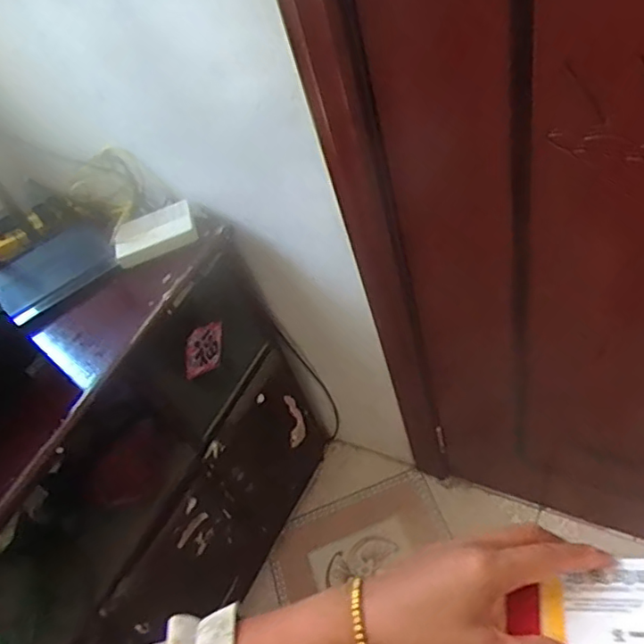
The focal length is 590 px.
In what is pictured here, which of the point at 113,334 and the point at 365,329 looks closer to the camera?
the point at 113,334

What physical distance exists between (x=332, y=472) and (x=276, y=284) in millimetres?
607

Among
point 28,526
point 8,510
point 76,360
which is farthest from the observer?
point 28,526

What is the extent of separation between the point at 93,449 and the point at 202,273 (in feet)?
1.233

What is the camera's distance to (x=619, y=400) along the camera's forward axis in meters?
0.927

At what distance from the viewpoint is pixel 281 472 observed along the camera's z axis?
1.283 meters

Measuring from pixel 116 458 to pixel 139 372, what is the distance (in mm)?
160

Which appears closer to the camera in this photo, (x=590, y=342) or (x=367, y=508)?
(x=590, y=342)

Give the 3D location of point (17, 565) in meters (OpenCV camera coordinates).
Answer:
(-0.507, 0.404, 0.985)

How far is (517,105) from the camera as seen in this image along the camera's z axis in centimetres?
62.4

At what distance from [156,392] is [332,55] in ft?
2.163

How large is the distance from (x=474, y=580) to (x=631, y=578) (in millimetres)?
104

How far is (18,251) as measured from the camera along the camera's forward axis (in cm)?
102.3

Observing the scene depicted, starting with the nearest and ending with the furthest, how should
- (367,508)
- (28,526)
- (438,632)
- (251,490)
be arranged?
(438,632) < (28,526) < (251,490) < (367,508)

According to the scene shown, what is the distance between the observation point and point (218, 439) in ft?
3.624

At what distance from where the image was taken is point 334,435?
150.3cm

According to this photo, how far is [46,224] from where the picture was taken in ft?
3.462

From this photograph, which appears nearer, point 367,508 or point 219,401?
point 219,401

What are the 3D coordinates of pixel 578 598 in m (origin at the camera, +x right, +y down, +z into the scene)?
(0.157, 0.170, 0.363)

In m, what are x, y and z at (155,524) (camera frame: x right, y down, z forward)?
(-0.286, 0.347, 1.017)

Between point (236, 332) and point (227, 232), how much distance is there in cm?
23.5

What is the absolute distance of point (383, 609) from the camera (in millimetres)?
352

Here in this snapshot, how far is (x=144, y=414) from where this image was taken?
1070 mm
